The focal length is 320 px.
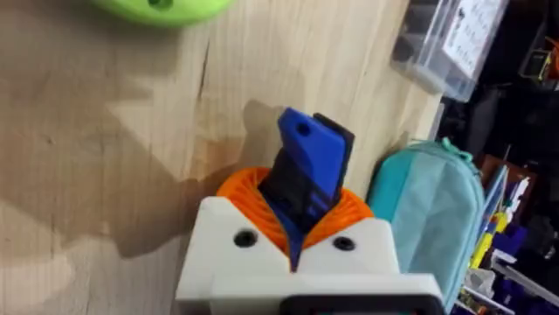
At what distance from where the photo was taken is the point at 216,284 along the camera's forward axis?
4.38 inches

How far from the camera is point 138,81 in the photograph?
0.468ft

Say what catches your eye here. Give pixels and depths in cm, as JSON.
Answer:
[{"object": "screwdriver", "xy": [307, 166], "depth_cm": 17.0}]

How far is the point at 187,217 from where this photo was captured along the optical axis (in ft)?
0.60

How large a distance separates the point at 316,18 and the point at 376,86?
9.9 cm

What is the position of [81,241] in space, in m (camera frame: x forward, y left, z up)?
(0.147, 0.093, -0.041)

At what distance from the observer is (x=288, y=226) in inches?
6.84

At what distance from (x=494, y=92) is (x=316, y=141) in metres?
2.40

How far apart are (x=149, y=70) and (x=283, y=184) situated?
0.09 meters

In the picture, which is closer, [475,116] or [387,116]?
[387,116]

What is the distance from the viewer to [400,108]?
0.32 metres

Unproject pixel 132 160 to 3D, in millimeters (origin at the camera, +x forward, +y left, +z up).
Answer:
(152, 72, -4)

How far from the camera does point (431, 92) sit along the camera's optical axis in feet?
1.10

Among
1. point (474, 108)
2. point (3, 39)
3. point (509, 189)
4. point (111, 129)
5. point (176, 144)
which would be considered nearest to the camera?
point (3, 39)

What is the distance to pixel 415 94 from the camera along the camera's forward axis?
334mm

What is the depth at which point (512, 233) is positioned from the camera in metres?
1.56

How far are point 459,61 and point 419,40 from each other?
61mm

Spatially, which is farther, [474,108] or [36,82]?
[474,108]
